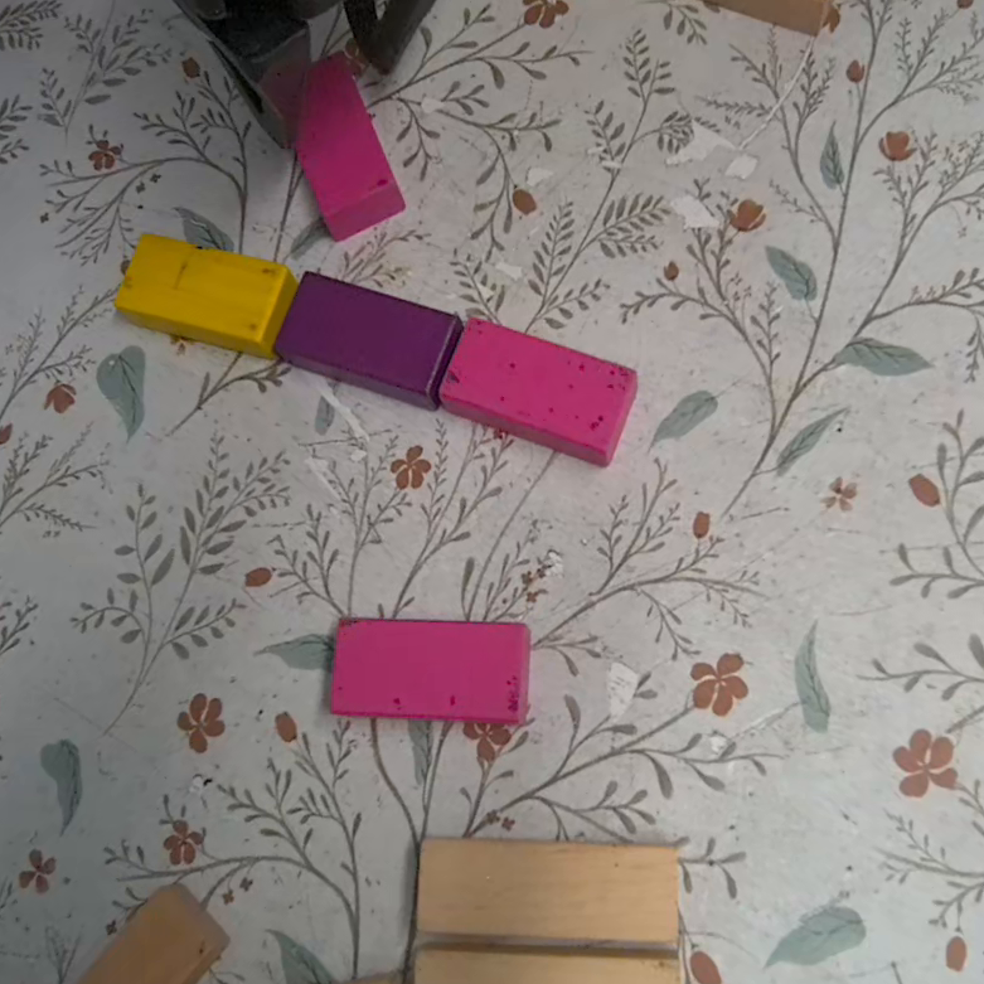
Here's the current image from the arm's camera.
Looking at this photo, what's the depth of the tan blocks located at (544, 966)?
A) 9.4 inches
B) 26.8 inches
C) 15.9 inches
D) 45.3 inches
A)
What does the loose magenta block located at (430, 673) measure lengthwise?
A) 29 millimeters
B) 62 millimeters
B)
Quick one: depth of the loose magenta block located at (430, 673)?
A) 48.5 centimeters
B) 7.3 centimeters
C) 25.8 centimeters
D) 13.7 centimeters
C)
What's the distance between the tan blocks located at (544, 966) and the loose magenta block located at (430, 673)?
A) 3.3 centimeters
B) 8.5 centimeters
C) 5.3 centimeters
B)
